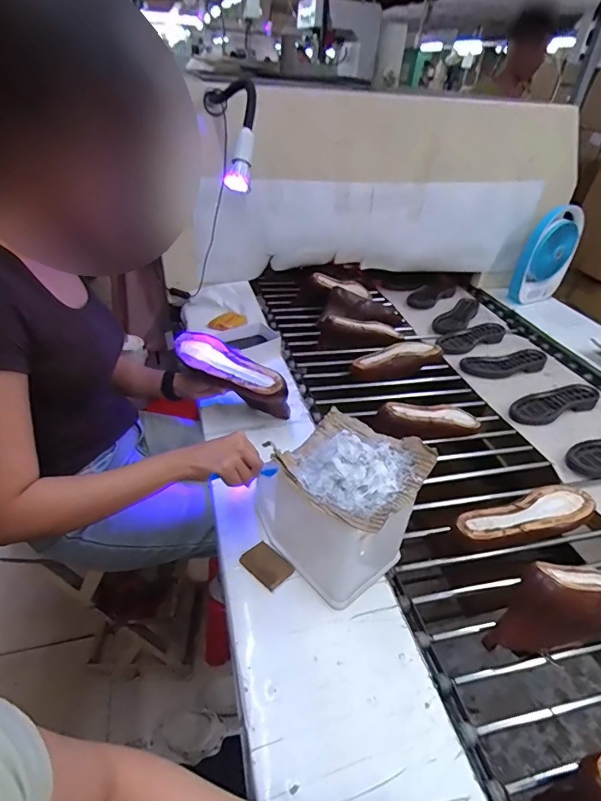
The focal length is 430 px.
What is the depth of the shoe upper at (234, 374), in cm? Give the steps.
Opposite edges: (174, 340), (289, 407)
Physical size ≈ 26.4 cm
Size in the image = √((289 - 174)² + (407 - 340)²) = 133 px
Distance from the camera = focal length · physical size / size in the image = 430 · 26.4 / 133 = 85.4 cm
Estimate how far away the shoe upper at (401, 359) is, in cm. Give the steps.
Opposite edges: (353, 378), (437, 346)
Physical size ≈ 23.6 cm
Size in the image = √((437 - 353)² + (378 - 346)²) = 90 px
Distance from the camera = focal length · physical size / size in the image = 430 · 23.6 / 90 = 112.8 cm
